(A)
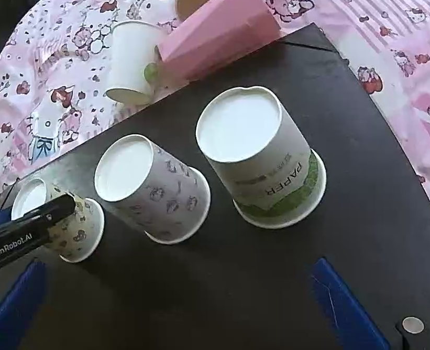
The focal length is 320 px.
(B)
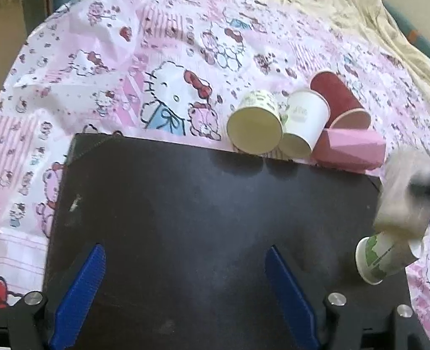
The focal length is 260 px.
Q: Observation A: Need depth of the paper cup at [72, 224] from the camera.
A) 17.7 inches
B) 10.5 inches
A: B
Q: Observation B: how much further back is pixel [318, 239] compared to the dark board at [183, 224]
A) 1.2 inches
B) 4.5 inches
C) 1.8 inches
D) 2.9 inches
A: C
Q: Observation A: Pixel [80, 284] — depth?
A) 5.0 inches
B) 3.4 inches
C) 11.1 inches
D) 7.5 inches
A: C
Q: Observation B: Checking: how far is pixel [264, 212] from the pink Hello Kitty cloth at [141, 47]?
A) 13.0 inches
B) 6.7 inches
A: A
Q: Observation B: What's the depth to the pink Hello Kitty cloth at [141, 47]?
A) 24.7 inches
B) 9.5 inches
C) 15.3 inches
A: C
